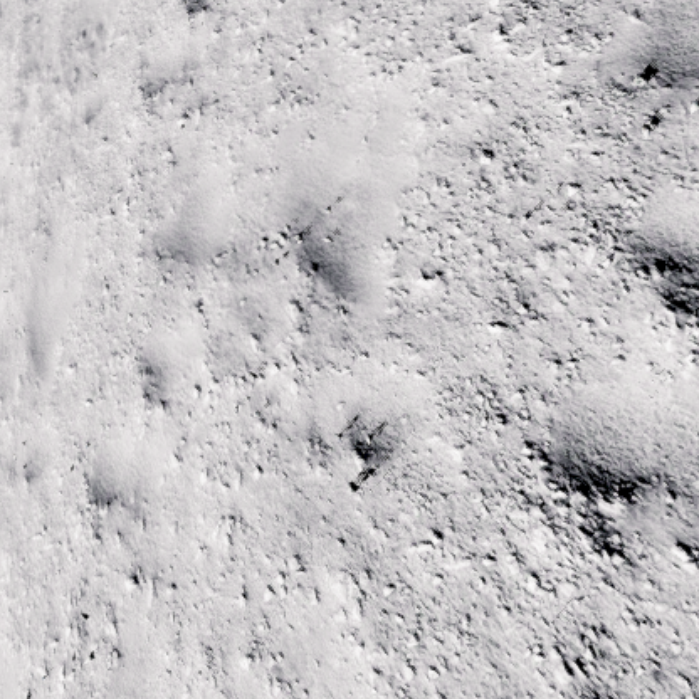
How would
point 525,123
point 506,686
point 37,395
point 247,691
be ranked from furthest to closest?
point 37,395, point 247,691, point 525,123, point 506,686

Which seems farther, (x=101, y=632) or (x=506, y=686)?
(x=101, y=632)

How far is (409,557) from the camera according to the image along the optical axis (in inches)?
125

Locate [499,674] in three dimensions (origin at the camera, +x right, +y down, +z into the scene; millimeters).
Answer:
(760, 1580, 2775)

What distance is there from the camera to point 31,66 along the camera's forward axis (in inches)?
333

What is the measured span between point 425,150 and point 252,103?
6.75 feet

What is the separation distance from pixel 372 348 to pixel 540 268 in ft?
3.93

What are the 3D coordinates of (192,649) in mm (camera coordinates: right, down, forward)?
(-1036, 2011, 4047)

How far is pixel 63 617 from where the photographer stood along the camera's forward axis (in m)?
5.05

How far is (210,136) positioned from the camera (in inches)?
199

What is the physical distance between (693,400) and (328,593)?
2346 mm

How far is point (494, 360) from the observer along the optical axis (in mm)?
3027

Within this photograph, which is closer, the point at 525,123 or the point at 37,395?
the point at 525,123

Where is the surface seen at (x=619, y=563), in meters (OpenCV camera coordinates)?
(1.27, 0.99, 2.51)

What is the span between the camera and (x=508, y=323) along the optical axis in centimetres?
301

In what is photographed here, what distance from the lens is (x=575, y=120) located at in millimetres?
2940

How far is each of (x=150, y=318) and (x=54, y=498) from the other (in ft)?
6.44

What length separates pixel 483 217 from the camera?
3207 mm

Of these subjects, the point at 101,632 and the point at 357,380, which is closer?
the point at 357,380

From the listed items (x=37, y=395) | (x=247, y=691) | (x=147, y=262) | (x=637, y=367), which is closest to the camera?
(x=637, y=367)

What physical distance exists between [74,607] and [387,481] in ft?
10.7

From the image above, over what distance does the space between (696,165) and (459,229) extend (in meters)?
1.34

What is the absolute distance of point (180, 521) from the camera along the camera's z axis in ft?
14.3
